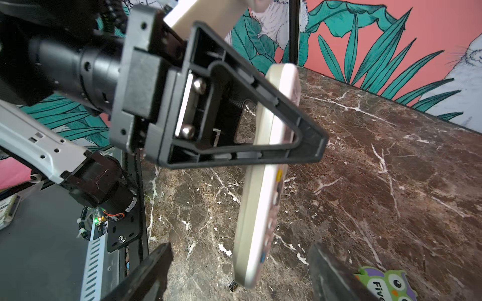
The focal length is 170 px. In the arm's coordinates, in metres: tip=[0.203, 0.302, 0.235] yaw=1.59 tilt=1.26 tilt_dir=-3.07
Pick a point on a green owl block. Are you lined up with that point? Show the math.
Green owl block: at (389, 285)
Going straight down, the gripper lands at: (240, 259)
Gap right in the image: about 0.170 m
Gap up in the image: about 0.013 m (measured in the arm's xy plane; from this camera angle, the point appears below the landing spot)
Image right, in the arm's axes = (cos(yaw), sin(yaw)) = (cos(1.59), sin(1.59)) = (-0.019, 1.000)
Image up, in the arm's axes = (-sin(yaw), cos(yaw)) = (-1.000, -0.019)
Move = gap right * image right + gap up * image up = 0.170 * (-0.019, 1.000) + 0.013 * (-1.000, -0.019) = (-0.016, 0.170) m
Target = tip + move = (0.203, 0.302) + (-0.016, 0.170) = (0.187, 0.472) m
Length of the move = sqrt((-0.016)^2 + 0.170^2) = 0.171 m
Lined up (within 0.02 m)? 0.171 >= 0.02, so no
